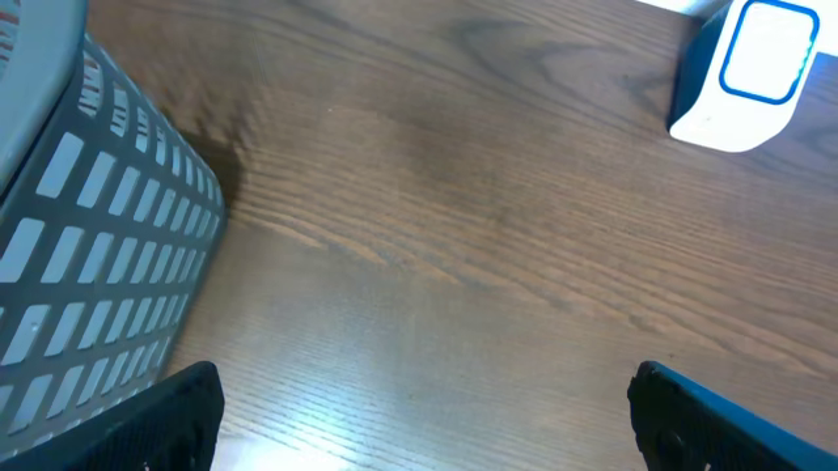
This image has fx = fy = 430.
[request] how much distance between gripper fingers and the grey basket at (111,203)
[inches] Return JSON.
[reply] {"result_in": 7.6}
